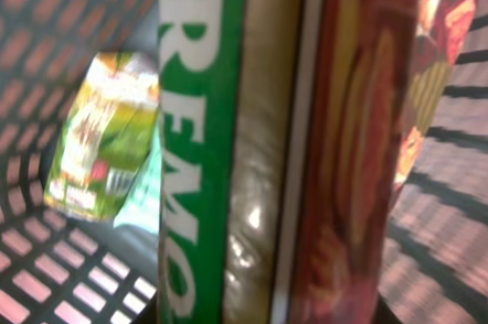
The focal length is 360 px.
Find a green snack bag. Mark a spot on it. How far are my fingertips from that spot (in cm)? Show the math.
Where the fingertips would meet: pixel (254, 256), depth ≈ 9.5 cm
Green snack bag: pixel (107, 129), depth ≈ 29.8 cm
Ahead = object depth - fingertip depth = 29.8 - 9.5 = 20.3 cm
Right of the fingertips ≈ -12.4 cm
Down from the fingertips ≈ -3.4 cm
Distance = sqrt(ahead^2 + right^2 + down^2) = sqrt(20.3^2 + (-12.4)^2 + (-3.4)^2) = 24.0 cm
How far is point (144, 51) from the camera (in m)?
0.321
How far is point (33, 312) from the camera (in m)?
0.233
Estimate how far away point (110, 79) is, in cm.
29.1
